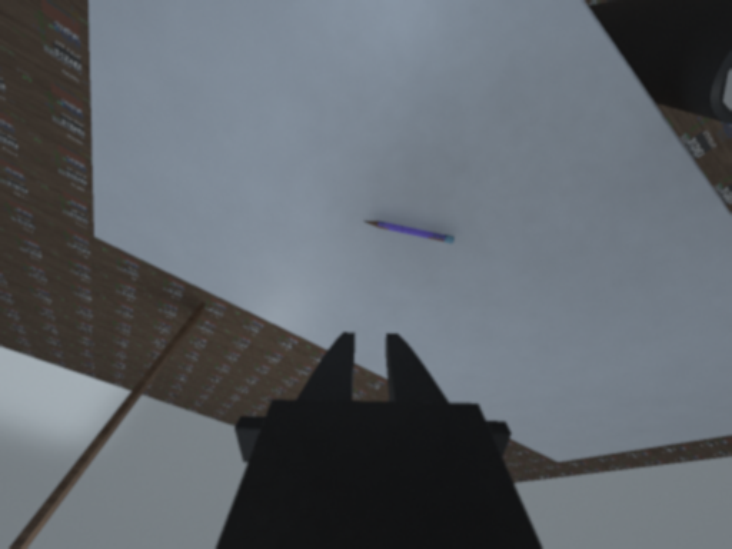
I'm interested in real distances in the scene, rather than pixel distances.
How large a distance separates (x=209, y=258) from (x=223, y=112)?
0.22 meters

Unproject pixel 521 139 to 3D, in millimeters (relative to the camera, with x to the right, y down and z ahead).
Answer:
(149, -129, 260)

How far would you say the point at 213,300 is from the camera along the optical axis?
2030 mm

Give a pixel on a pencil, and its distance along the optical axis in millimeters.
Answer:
[412,230], 331 millimeters

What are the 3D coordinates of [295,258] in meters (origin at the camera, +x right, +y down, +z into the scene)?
(-0.103, -0.024, 0.394)

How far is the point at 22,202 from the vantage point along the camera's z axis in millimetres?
1624

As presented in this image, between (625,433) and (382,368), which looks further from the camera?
(625,433)

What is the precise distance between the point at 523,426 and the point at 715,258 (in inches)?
20.64

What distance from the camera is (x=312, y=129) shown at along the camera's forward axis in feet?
0.91

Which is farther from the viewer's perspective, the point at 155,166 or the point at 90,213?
the point at 90,213

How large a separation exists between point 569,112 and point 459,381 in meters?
0.48

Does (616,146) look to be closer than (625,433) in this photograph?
Yes

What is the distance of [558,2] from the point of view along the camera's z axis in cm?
19.9

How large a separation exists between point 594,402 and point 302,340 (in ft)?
6.49

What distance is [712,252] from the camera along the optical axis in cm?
31.1

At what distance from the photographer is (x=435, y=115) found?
0.26 meters

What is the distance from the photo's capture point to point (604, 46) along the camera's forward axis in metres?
0.21

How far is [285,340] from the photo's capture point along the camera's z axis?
7.450 ft
